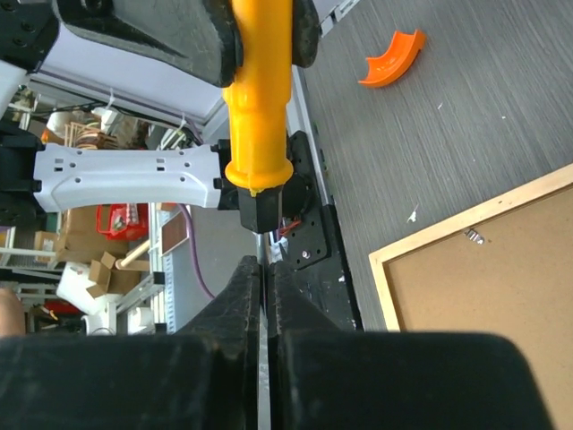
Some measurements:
the spot at (342, 54) depth from viewpoint - 0.550 m
distance camera to the spot at (440, 269) - 0.389 m
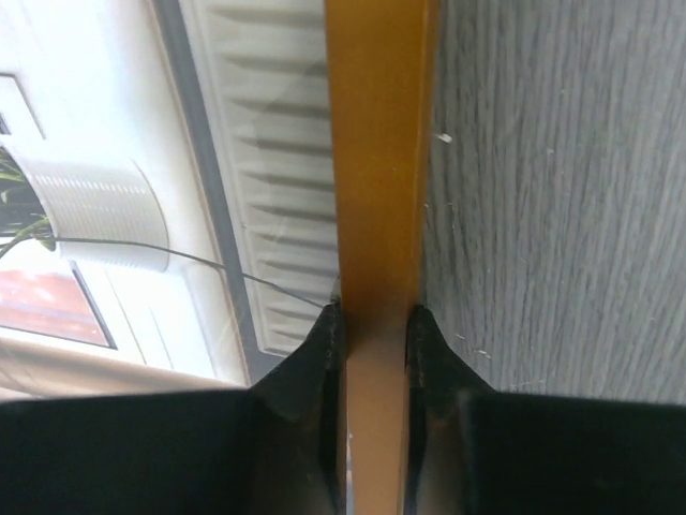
the spot at (566, 104) depth from viewpoint - 0.101 m
distance camera to the spot at (19, 379) - 0.241 m
